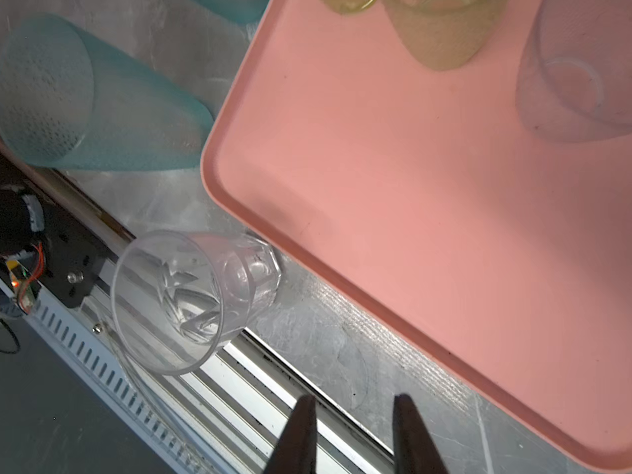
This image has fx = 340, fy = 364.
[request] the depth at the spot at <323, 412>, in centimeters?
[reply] 28.8
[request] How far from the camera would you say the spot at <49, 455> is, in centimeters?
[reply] 40.2
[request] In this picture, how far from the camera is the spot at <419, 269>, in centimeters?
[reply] 24.6
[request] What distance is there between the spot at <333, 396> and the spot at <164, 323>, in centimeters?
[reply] 14.0
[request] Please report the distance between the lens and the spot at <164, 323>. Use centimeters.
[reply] 24.3
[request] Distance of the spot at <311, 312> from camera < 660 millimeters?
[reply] Yes.
